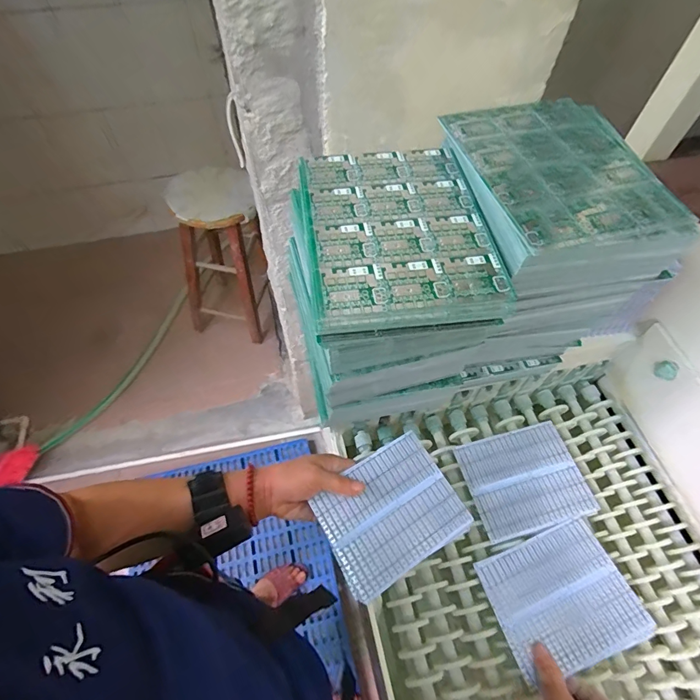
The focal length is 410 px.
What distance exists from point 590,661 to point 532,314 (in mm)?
362

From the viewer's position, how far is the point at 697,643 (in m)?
0.439

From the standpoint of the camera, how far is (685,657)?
432 millimetres

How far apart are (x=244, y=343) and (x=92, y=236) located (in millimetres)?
915

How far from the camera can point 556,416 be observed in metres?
0.574

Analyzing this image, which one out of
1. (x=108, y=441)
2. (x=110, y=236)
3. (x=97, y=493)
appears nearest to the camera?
(x=97, y=493)

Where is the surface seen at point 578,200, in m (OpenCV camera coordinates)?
(0.179, -0.117, 0.319)

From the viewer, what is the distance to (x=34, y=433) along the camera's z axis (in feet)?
4.467

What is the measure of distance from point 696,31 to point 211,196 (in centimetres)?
116.5

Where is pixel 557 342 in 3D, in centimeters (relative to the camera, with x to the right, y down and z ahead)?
(22.4, -0.8, 43.9)

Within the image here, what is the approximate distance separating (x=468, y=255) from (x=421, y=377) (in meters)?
0.135

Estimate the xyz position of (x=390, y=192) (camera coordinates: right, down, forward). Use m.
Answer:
(0.035, -0.136, 0.351)

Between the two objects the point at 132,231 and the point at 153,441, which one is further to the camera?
the point at 132,231

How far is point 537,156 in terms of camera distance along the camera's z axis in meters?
0.348

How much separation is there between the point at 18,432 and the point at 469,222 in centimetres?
164.1

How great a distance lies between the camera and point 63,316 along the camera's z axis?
1.858 m

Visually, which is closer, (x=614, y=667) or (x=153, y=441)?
(x=614, y=667)

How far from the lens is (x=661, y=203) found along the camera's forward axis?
1.043 ft

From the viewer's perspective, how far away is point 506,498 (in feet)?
1.661

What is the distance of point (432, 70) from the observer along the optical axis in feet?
1.841

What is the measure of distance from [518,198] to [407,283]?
0.375ft

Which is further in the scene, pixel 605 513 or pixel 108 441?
pixel 108 441

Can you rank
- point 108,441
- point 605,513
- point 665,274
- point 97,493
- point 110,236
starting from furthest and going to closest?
1. point 110,236
2. point 108,441
3. point 605,513
4. point 97,493
5. point 665,274
